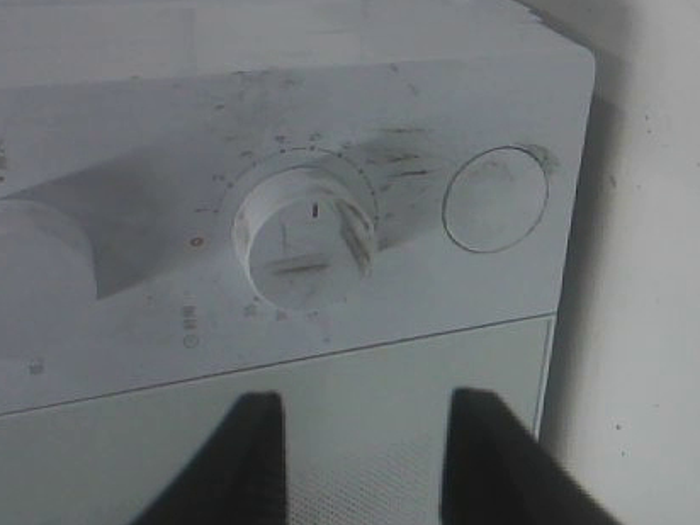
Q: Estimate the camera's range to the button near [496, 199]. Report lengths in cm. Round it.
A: About 26 cm.
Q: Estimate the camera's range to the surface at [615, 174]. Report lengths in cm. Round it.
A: About 28 cm.
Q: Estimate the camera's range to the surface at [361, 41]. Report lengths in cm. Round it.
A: About 24 cm.
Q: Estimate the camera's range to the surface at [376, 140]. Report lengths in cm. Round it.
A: About 24 cm.
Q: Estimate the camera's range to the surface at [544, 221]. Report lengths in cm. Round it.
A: About 27 cm.
